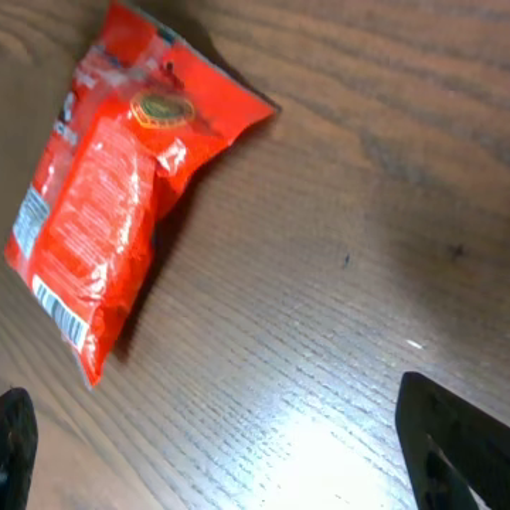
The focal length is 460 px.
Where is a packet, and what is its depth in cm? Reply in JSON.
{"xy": [159, 111], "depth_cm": 19.8}
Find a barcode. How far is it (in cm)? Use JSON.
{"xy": [74, 327], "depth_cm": 21.9}
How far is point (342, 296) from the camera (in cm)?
17.6
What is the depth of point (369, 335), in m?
0.168
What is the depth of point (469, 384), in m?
0.149
